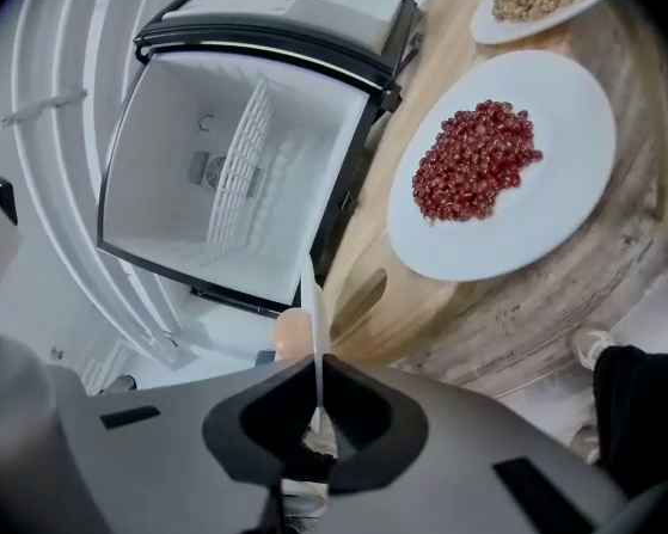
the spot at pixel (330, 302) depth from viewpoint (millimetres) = 265
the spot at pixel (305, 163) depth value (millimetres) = 419
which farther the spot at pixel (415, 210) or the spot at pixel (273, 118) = spot at pixel (273, 118)
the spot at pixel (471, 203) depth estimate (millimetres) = 73
